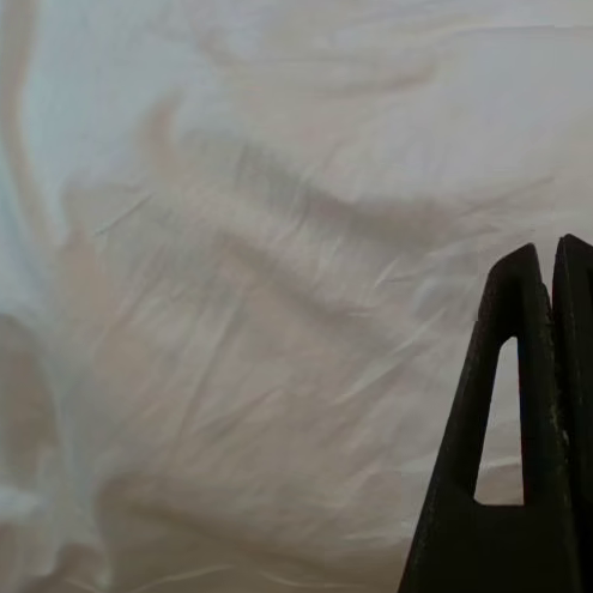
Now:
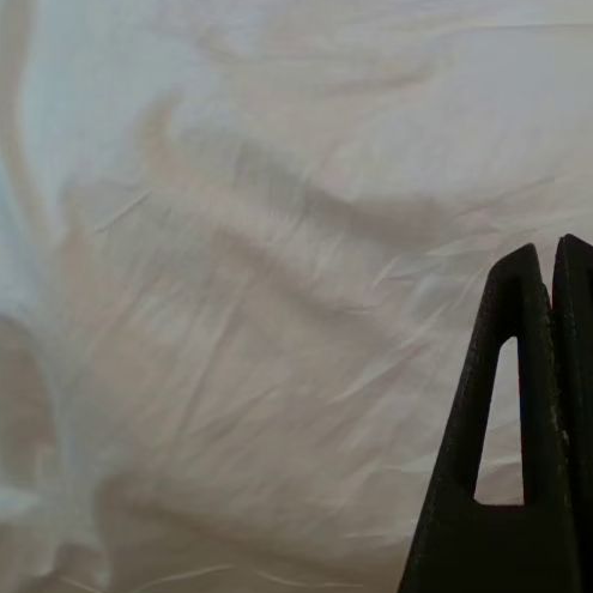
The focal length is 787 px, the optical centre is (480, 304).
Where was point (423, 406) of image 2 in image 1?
[424, 407]
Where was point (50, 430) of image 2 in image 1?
[53, 431]
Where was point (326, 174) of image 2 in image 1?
[327, 175]
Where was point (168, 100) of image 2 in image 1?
[170, 101]
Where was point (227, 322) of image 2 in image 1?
[228, 323]
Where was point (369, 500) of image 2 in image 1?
[370, 501]
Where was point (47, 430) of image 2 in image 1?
[49, 431]
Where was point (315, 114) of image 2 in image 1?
[317, 116]
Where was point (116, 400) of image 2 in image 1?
[118, 401]
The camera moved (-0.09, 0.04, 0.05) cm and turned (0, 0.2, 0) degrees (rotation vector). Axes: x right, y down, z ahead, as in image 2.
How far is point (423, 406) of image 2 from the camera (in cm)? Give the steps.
In image 1: (424, 407)
Lens distortion: small
Corrected for the turn = (424, 407) rotated by (0, -0.2, 0) degrees = (421, 407)
Disparity in x = 421 - 423 = -2 px, too small to triangulate
Depth ~ 36.3 cm
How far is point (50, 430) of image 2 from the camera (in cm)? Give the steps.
In image 1: (53, 431)
Lens distortion: small
Corrected for the turn = (53, 431) rotated by (0, -0.2, 0) degrees = (49, 431)
Disparity in x = 49 - 50 = -1 px, too small to triangulate
Depth ~ 37.5 cm
